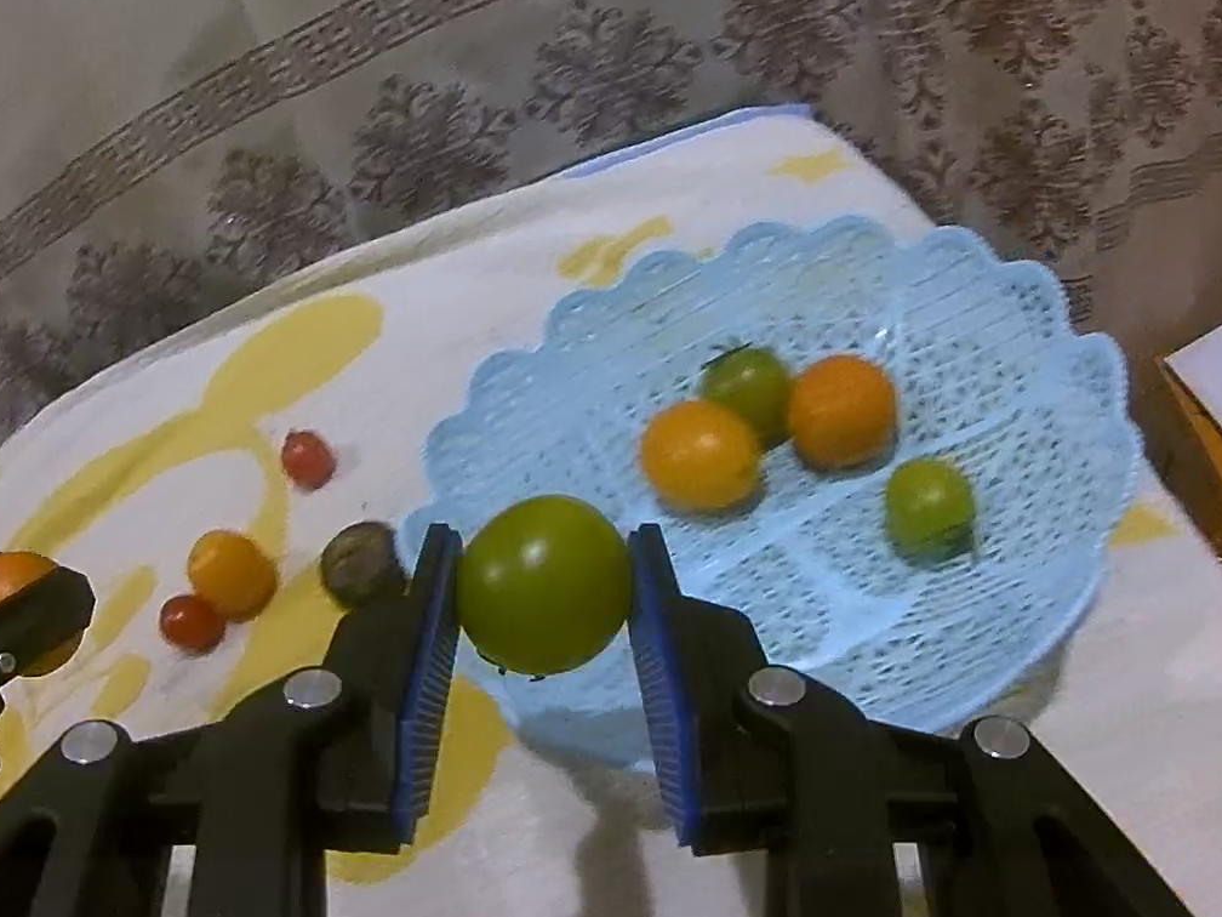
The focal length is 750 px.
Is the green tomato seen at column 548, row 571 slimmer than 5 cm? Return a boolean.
true

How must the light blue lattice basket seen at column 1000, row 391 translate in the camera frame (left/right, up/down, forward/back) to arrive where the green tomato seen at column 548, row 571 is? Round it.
left by 15 cm, down by 2 cm, back by 10 cm

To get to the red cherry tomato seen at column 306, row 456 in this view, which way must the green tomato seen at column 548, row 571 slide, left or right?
left

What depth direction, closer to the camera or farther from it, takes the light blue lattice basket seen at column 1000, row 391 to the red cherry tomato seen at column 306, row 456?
farther

